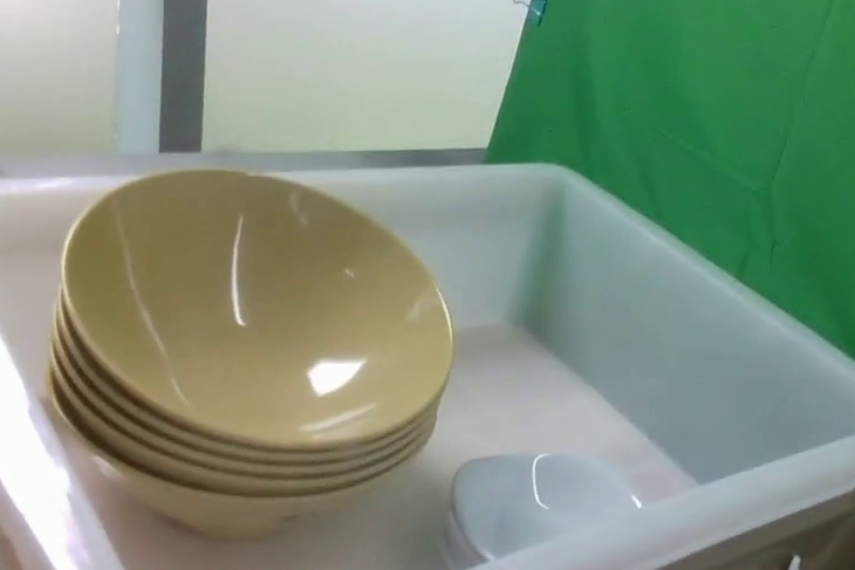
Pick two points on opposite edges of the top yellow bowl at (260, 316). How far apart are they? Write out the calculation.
Actual span ≈ 21.8 cm
Opposite edges: (63, 257), (449, 362)
Span in the image = √((449 − 63)² + (362 − 257)²) = 400 px
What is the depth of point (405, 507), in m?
0.693
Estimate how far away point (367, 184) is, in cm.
78.4
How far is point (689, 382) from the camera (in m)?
0.813
